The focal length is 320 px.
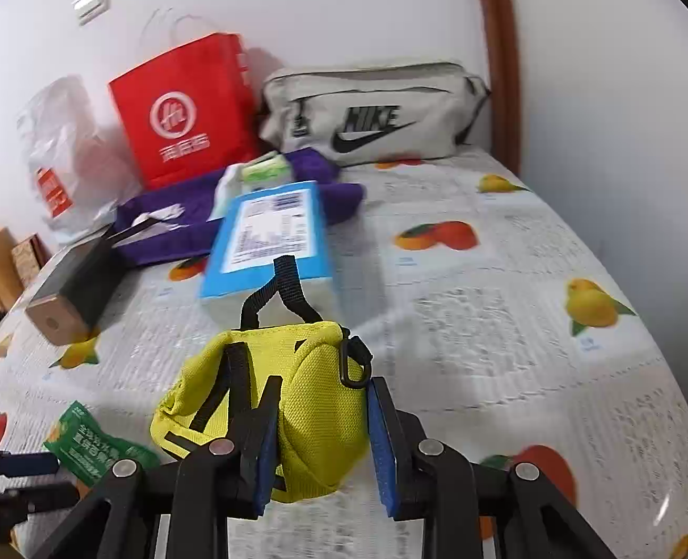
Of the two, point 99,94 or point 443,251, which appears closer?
point 443,251

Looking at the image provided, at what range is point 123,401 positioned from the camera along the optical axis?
198 mm

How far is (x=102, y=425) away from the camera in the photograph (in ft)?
0.59

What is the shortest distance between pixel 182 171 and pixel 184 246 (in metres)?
0.26

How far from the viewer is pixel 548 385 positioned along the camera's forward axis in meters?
0.17

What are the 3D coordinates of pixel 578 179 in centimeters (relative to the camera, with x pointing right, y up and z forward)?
(38.9, 17.2, 41.6)

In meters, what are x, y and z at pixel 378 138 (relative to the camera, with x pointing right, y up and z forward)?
(0.055, 0.220, 0.471)

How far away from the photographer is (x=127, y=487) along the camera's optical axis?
0.162 feet

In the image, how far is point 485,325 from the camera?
0.21 meters

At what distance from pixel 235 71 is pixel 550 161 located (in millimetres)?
576

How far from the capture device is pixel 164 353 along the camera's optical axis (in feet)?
0.77

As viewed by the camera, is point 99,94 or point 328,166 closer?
point 328,166

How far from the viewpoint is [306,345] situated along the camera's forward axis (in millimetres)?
109

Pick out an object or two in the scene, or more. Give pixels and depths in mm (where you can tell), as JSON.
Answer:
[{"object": "yellow pouch", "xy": [304, 403], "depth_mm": 99}, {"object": "white plastic bag", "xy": [57, 156]}, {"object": "red paper bag", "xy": [183, 114], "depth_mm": 446}, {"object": "grey Nike bag", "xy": [372, 114], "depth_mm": 453}]

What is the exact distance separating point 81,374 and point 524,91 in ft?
2.66

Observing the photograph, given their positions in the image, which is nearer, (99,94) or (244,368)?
(244,368)

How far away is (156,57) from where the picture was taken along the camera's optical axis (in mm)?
377

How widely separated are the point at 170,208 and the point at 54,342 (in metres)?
0.28
